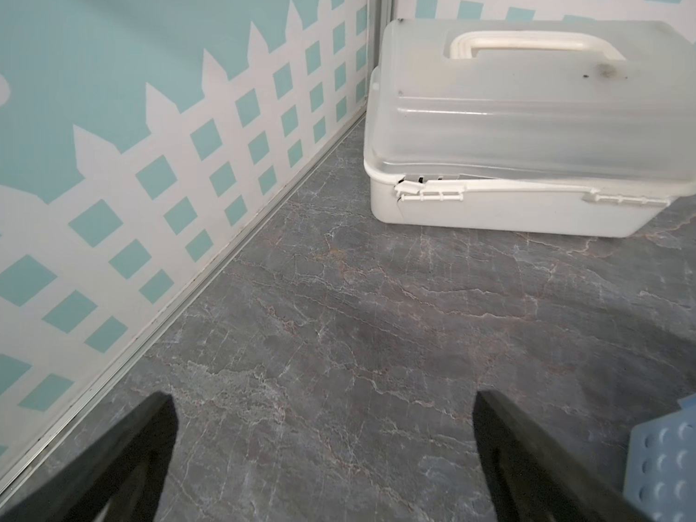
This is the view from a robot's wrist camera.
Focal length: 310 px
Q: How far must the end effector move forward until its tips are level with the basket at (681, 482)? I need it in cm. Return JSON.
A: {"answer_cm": 2.5}
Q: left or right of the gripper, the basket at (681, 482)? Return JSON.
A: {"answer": "right"}
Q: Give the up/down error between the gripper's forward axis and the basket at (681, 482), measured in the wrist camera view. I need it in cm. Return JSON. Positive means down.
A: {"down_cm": 8.9}
